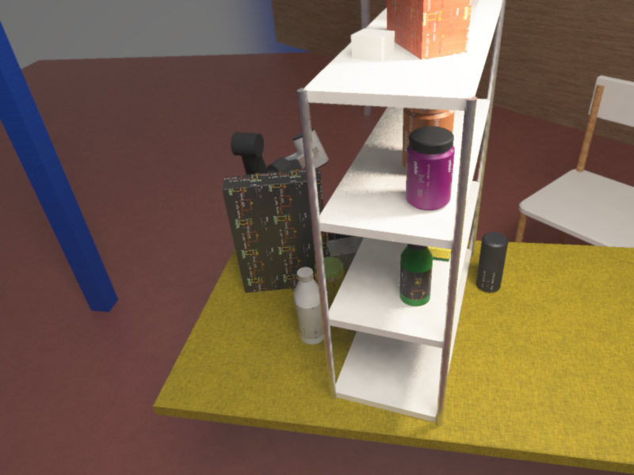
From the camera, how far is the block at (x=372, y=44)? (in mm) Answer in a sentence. Measured from the camera, the block at (x=372, y=44) is 650 mm away.
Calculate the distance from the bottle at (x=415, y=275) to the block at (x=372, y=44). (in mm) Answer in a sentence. distance from the bottle at (x=415, y=275) to the block at (x=372, y=44) is roughly 342 mm
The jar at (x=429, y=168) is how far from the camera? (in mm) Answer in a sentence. The estimated depth of the jar at (x=429, y=168) from the camera is 659 mm.
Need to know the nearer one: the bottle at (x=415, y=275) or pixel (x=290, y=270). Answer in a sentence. Measured from the camera, the closer of the bottle at (x=415, y=275) and pixel (x=290, y=270) is the bottle at (x=415, y=275).
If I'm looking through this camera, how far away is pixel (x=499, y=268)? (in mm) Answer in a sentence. Pixel (x=499, y=268) is at a depth of 1076 mm.
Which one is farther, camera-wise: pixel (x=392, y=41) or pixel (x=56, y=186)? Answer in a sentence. Of the two, pixel (x=392, y=41) and pixel (x=56, y=186), the farther is pixel (x=56, y=186).
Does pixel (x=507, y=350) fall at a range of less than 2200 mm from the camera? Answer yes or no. yes
